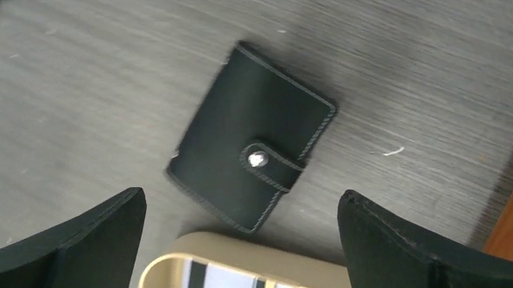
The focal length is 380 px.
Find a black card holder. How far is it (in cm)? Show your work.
Location: (264, 116)
Endpoints: (209, 209), (289, 74)
Size in pixels = √((289 - 209)² + (209 - 74)²) = 157 px
True size ≈ 10.2 cm
Depth = focal length × true size / size in pixels = 380 × 10.2 / 157 = 24.7 cm
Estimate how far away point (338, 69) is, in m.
0.228
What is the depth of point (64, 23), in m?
0.273
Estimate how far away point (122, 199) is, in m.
0.129
